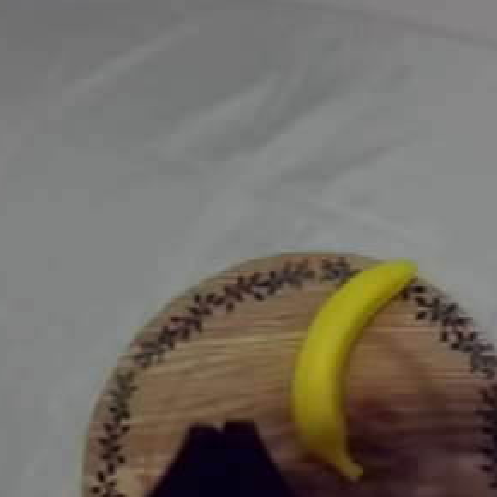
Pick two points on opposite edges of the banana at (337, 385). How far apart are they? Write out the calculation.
Real size ≈ 12.6 cm
Opposite edges: (319, 456), (368, 268)
Apparent size = √((368 - 319)² + (456 - 268)²) = 194 px
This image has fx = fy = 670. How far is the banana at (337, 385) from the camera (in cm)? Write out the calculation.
Distance from the camera = focal length · real size / apparent size = 670 · 12.6 / 194 = 43.5 cm
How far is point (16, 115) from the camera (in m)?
0.66
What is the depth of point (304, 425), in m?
0.42
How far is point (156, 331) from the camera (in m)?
0.49
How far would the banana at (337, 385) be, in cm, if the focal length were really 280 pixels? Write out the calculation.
Distance from the camera = focal length · real size / apparent size = 280 · 12.6 / 194 = 18.2 cm
